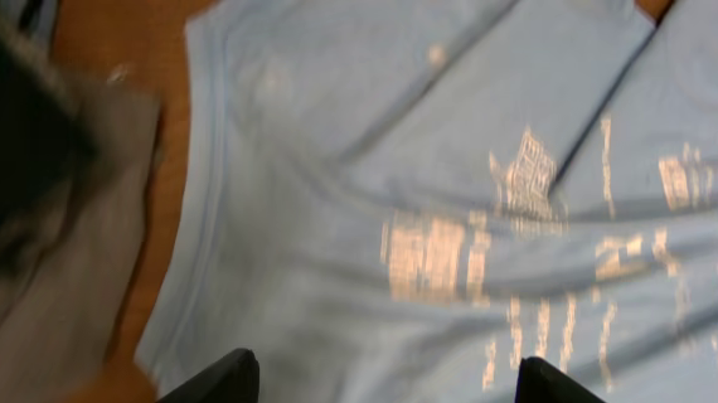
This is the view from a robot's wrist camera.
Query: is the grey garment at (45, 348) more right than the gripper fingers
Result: No
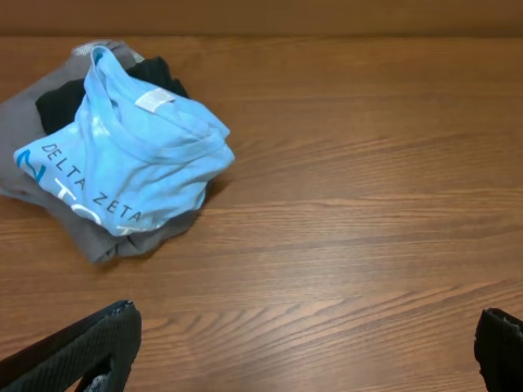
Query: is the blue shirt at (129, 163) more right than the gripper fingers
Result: No
